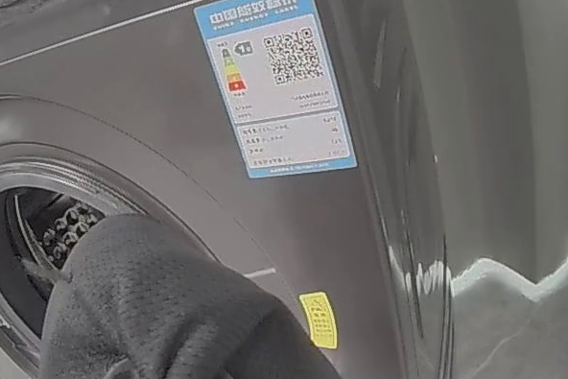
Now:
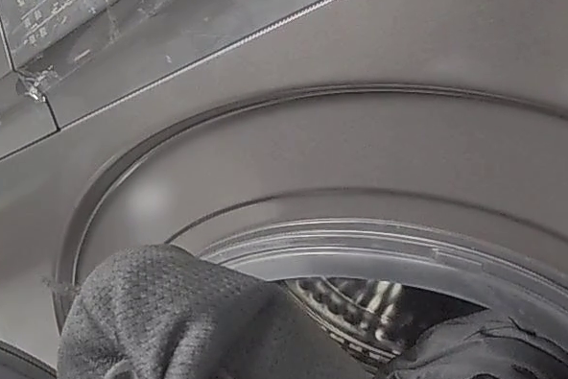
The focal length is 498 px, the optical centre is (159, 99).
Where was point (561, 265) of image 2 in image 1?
[142, 202]
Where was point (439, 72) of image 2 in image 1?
[66, 99]
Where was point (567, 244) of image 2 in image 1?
[142, 191]
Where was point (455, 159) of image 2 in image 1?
[84, 139]
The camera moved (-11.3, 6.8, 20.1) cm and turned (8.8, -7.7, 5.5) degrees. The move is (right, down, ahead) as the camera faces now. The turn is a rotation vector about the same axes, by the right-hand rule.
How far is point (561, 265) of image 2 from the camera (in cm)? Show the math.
Match in image 1: (142, 202)
Lens distortion: too large to triangulate
Estimated depth: about 16.0 cm
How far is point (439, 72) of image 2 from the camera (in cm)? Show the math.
Match in image 1: (66, 99)
Lens distortion: too large to triangulate
Estimated depth: about 15.9 cm
